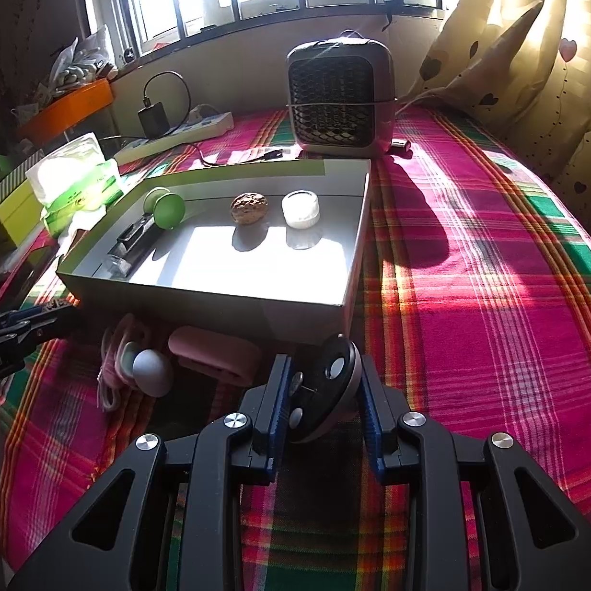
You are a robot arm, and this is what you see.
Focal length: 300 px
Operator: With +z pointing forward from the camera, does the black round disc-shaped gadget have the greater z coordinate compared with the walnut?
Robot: No
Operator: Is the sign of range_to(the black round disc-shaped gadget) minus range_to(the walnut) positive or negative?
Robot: Negative
